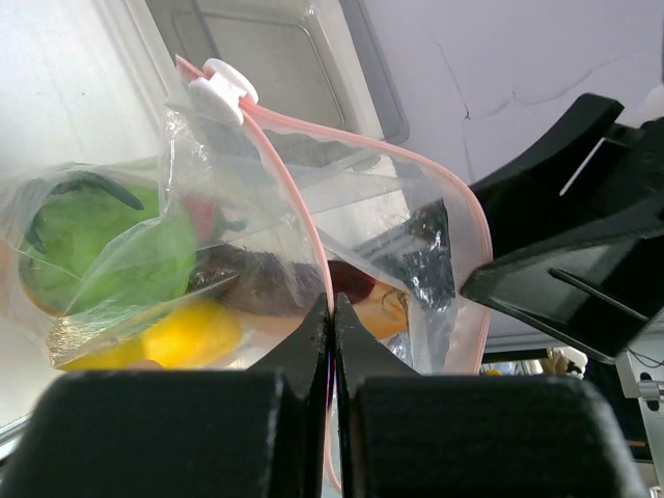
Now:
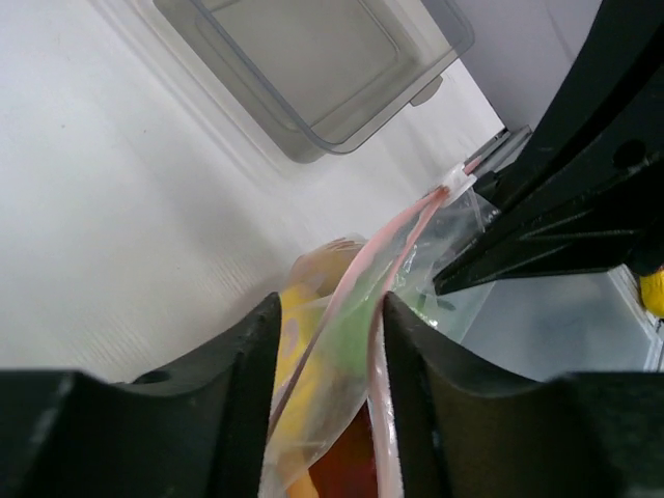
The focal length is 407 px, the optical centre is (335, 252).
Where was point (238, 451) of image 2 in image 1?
on the gripper
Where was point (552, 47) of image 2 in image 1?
[461, 166]
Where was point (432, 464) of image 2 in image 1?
on the gripper
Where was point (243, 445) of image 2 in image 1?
on the gripper
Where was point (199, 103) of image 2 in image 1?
[152, 90]
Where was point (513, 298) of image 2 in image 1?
hidden
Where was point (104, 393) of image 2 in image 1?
on the gripper
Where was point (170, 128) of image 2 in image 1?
[113, 102]
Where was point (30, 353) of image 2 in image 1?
out of view
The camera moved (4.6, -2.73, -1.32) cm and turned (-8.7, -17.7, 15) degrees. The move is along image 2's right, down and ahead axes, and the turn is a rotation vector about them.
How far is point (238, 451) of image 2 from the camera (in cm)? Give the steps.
In image 1: it moves with the camera, so can't triangulate
Depth ≈ 7.5 cm
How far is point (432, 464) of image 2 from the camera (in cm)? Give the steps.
In image 1: it moves with the camera, so can't triangulate
Depth ≈ 6.7 cm
